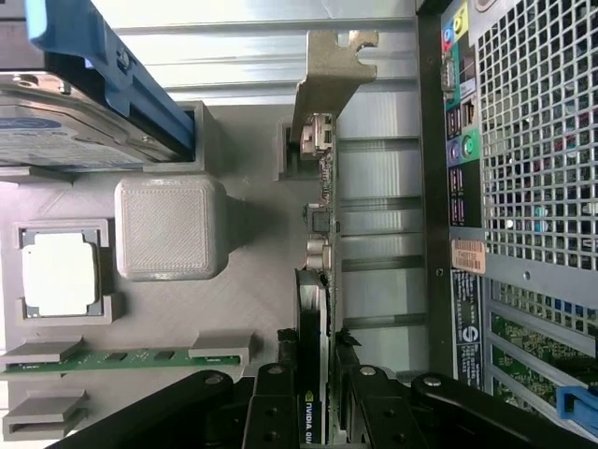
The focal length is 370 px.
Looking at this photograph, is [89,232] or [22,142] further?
[89,232]

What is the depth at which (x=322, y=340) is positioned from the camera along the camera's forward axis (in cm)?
13.6

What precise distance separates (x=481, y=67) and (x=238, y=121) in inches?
5.65

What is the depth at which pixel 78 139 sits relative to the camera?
0.147 metres

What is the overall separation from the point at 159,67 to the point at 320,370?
21.7cm

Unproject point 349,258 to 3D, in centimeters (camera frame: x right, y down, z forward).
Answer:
(3.5, 2.0, 25.0)

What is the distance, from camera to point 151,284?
0.237 meters

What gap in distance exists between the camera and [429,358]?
9.45 inches

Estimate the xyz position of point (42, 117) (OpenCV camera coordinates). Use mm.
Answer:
(-81, -35, 116)

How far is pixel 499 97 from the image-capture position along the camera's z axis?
0.582 ft

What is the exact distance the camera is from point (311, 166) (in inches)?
9.20

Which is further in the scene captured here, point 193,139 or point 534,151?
point 193,139

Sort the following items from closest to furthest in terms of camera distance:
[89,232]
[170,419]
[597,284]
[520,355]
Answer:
1. [170,419]
2. [597,284]
3. [520,355]
4. [89,232]

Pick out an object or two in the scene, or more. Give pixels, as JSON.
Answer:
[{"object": "silver metal bracket", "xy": [327, 84]}]

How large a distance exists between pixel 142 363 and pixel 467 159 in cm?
22.4

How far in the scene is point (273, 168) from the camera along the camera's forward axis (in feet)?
0.790

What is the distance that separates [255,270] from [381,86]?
0.149 metres

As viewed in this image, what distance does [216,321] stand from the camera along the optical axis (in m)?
0.240
